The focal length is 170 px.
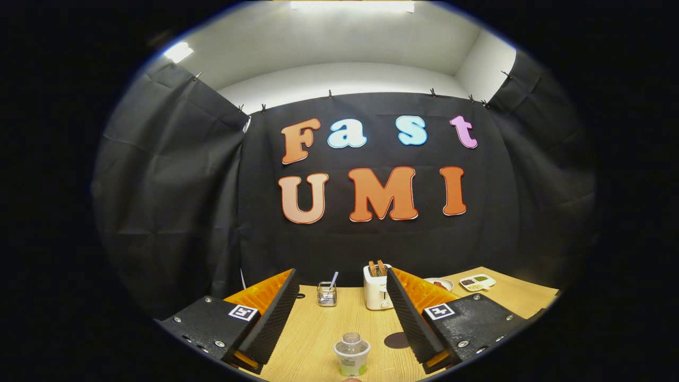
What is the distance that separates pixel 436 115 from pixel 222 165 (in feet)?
4.57

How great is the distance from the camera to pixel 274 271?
832 mm

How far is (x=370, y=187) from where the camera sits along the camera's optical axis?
0.82m

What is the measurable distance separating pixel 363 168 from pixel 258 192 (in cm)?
61.3

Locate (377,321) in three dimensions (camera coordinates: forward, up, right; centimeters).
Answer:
(39.7, -44.0, 10.4)

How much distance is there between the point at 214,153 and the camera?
788mm

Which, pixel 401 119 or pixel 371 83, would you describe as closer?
pixel 401 119

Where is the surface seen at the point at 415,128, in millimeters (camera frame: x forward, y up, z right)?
(881, 464, 417)

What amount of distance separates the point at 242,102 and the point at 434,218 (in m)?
1.94

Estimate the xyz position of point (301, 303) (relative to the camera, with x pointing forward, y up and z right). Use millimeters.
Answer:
(537, -467, -164)

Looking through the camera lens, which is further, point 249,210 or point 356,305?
point 249,210

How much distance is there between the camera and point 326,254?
80.4cm

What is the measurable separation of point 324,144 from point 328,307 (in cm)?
91.0

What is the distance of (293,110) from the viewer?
1066 mm

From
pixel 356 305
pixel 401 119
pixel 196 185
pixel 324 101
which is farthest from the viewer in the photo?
pixel 324 101

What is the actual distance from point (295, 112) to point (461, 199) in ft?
4.01

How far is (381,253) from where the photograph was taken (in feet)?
2.50

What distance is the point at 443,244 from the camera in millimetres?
735

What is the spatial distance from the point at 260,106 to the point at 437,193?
61.06 inches

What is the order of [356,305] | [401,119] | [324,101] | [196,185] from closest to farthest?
[356,305] → [196,185] → [401,119] → [324,101]

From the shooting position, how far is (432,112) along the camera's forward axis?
0.90 metres

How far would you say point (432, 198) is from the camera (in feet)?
2.57

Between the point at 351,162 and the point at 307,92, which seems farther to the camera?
the point at 307,92
